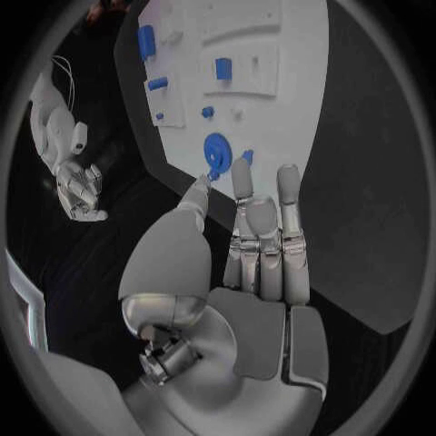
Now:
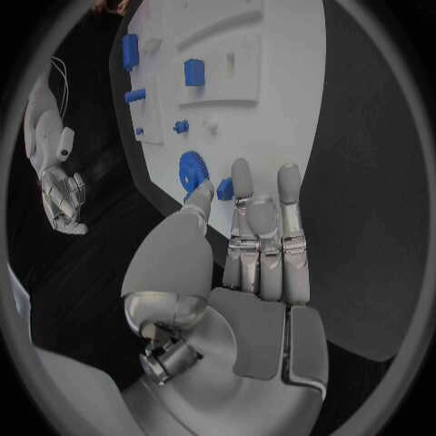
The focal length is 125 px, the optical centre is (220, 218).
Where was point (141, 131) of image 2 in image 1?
[161, 116]
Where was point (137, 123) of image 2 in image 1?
[155, 109]
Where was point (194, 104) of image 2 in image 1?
[220, 94]
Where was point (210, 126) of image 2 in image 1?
[235, 113]
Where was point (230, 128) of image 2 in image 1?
[253, 115]
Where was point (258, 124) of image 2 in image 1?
[276, 114]
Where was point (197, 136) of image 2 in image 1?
[223, 121]
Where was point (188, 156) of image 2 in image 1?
[213, 137]
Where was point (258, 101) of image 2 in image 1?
[276, 96]
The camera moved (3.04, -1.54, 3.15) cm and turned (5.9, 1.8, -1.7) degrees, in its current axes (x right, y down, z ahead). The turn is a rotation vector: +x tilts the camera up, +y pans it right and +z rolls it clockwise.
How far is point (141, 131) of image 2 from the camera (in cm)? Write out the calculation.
In image 1: (161, 116)
Lens distortion: too large to triangulate
Depth by eye ≈ 19.4 cm
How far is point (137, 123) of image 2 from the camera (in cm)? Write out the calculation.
In image 1: (155, 109)
Lens distortion: too large to triangulate
Depth by eye ≈ 19.8 cm
